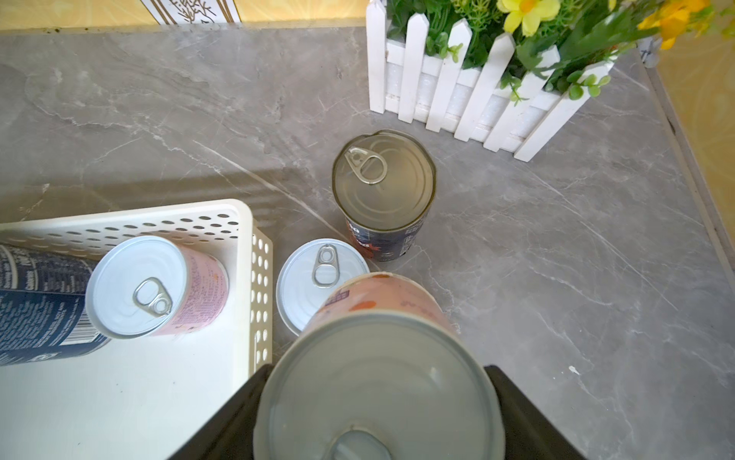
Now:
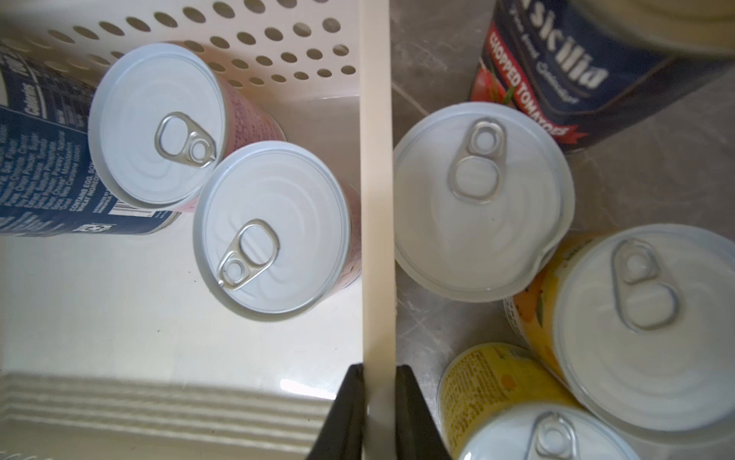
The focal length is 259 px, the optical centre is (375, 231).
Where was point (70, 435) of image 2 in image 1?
out of view
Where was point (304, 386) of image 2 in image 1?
hidden
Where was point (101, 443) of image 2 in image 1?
out of view
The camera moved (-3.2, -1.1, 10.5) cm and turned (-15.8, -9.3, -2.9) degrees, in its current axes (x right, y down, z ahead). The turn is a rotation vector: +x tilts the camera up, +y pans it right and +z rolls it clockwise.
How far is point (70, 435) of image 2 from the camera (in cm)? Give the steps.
Match in image 1: out of view, so can't triangulate
Depth: about 19.7 cm
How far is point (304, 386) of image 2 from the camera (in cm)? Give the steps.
Match in image 1: hidden, so can't triangulate
Depth: about 17.5 cm
